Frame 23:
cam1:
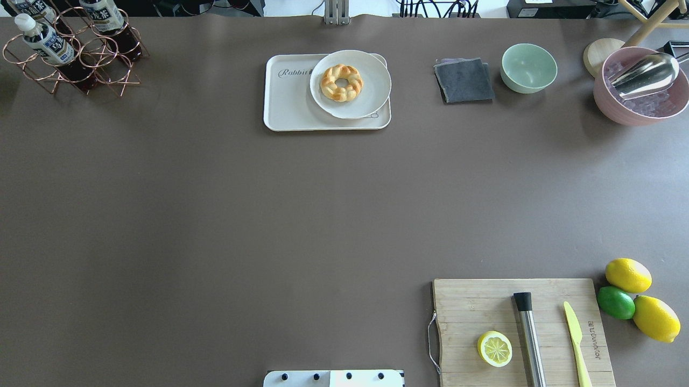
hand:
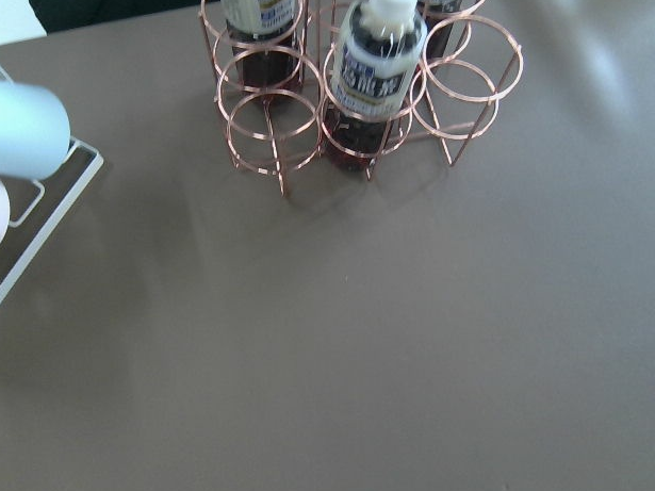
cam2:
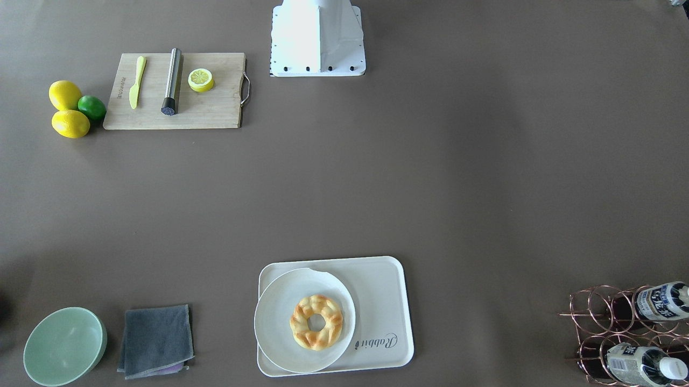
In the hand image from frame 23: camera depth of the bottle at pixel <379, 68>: 33 centimeters
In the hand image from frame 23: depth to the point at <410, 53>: 33 centimeters
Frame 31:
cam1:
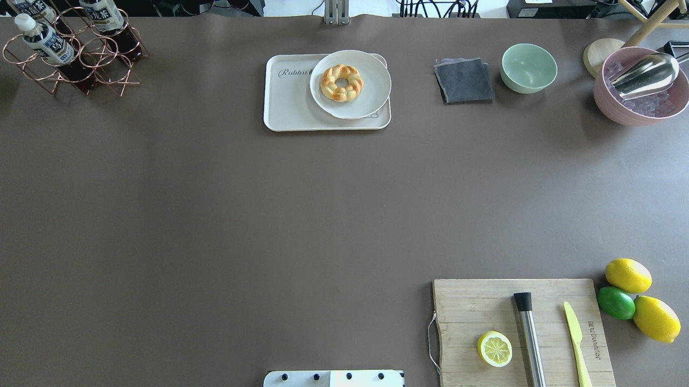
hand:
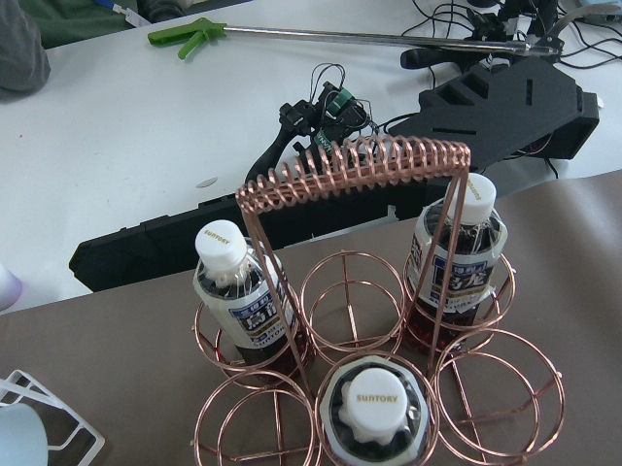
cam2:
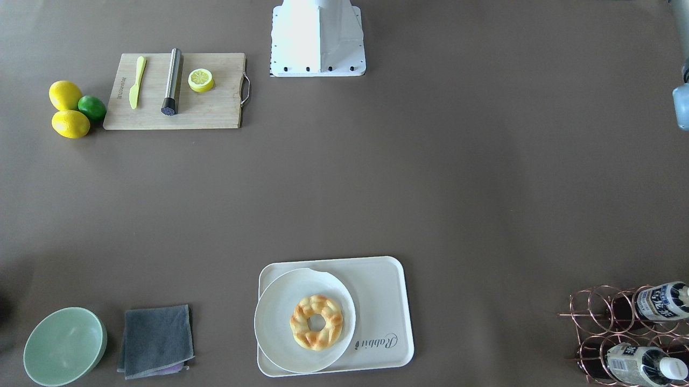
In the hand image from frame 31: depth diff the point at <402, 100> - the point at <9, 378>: 31 centimeters
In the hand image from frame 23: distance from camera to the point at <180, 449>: 40 centimeters
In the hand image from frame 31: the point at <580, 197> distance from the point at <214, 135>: 57 centimeters
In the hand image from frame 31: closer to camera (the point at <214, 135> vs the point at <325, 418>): The point at <325, 418>
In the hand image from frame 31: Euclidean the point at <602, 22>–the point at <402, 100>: 41 centimeters
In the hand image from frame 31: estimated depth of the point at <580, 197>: 52 centimeters
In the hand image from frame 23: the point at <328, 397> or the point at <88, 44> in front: The point at <328, 397>
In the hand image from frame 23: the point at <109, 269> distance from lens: 44 centimeters
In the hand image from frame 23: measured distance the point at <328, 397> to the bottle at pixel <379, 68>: 26 centimeters
